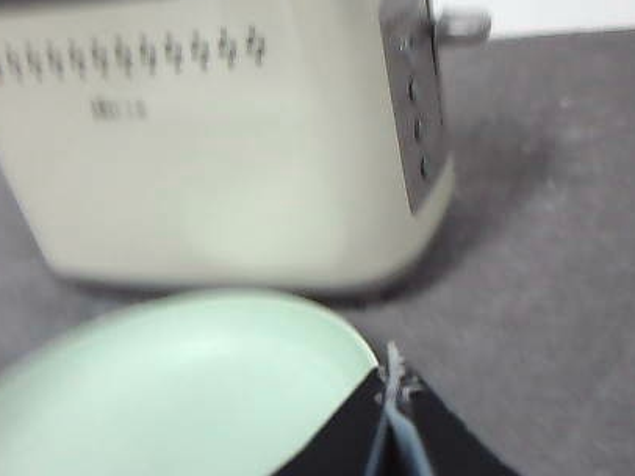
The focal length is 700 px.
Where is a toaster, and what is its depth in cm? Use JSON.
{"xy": [218, 116], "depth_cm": 32.1}
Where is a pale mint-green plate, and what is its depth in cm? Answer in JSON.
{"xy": [172, 403], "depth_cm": 33.5}
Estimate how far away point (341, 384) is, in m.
0.32
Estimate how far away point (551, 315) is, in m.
0.35
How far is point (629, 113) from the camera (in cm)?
54.2
